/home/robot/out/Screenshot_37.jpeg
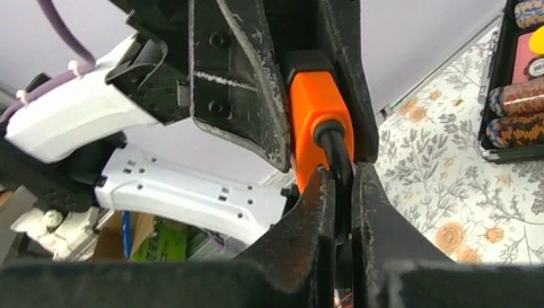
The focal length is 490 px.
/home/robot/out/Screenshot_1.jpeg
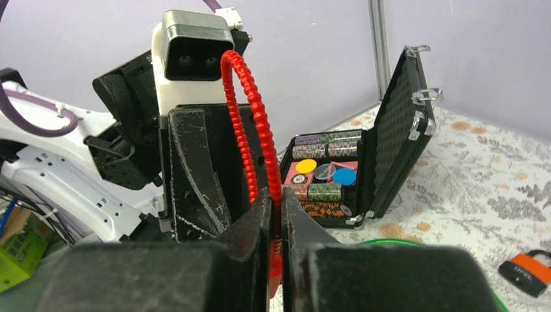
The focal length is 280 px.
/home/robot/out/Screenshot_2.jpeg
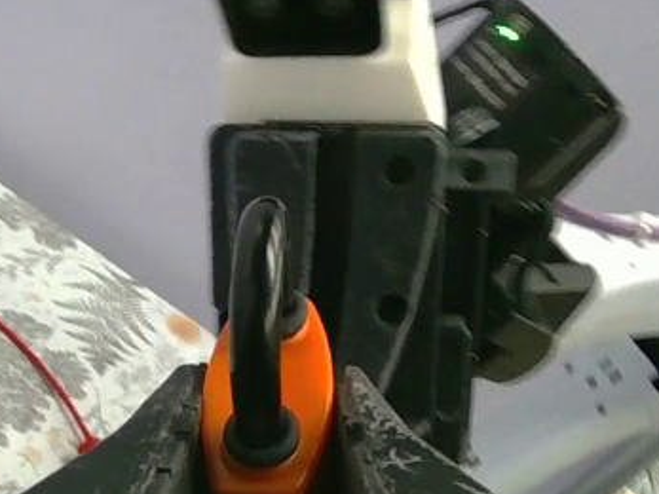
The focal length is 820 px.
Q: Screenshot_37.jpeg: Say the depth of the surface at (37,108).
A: 46.9 cm
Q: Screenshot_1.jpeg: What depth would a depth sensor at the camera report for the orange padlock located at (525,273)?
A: 35.7 cm
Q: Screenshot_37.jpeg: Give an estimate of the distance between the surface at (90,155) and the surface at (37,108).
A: 8.2 cm
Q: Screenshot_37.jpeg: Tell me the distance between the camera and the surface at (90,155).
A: 53.6 cm
